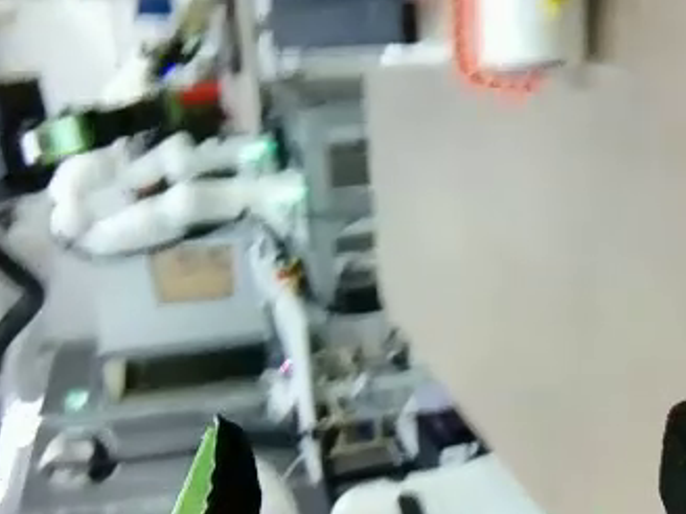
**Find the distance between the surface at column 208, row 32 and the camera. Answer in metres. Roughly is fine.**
about 2.31 metres

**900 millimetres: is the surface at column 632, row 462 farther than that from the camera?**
no

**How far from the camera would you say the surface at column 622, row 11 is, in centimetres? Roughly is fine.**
about 34 centimetres

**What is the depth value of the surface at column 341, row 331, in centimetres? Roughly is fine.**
about 251 centimetres

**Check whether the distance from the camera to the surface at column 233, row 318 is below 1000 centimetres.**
yes

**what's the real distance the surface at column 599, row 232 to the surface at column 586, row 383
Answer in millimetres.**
about 97 millimetres

